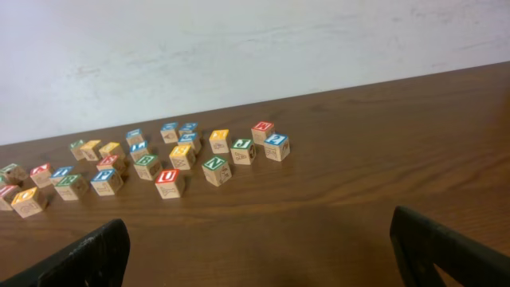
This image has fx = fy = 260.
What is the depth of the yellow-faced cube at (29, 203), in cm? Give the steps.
Actual size ≈ 3.9 cm
Edges: (24, 190), (33, 213)
Size in pixels = √((33 - 24)² + (213 - 190)²) = 25 px
Distance from the camera = focal length × actual size / size in pixels = 260 × 3.9 / 25 = 40.6 cm
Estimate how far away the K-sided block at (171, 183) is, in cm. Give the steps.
Actual size ≈ 4.0 cm
Edges: (155, 185), (184, 182)
Size in pixels = √((184 - 155)² + (185 - 182)²) = 29 px
Distance from the camera = focal length × actual size / size in pixels = 260 × 4.0 / 29 = 35.9 cm
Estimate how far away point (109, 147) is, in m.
0.49
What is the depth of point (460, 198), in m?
0.29
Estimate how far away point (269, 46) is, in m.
0.55
